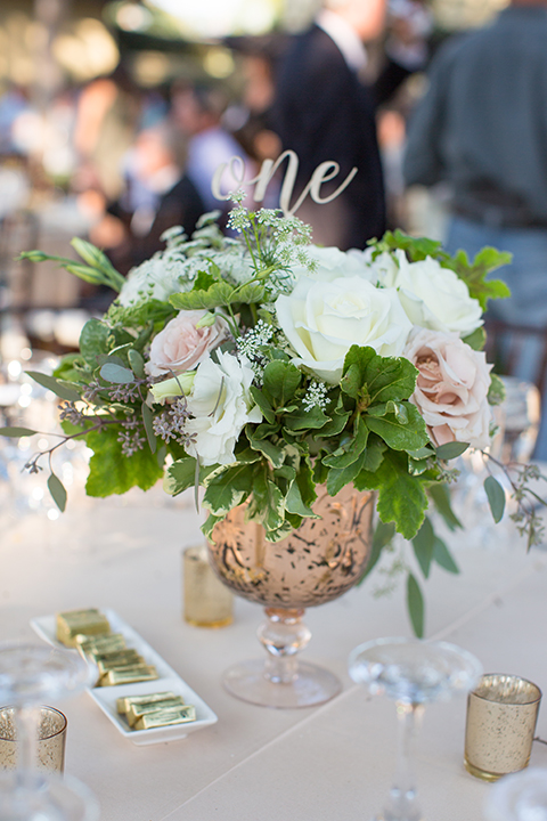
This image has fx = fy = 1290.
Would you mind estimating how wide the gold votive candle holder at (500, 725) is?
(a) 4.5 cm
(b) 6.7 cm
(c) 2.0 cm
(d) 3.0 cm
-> a
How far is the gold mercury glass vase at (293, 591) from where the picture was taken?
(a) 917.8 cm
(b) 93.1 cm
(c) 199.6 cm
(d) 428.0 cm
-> b
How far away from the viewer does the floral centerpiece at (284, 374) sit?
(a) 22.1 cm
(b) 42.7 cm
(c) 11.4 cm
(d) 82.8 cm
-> d
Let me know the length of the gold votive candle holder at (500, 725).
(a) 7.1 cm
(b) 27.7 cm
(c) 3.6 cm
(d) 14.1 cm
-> a
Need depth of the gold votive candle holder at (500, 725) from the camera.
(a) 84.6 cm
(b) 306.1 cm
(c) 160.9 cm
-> a
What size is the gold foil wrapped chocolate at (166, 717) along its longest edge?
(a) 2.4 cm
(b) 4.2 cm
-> b
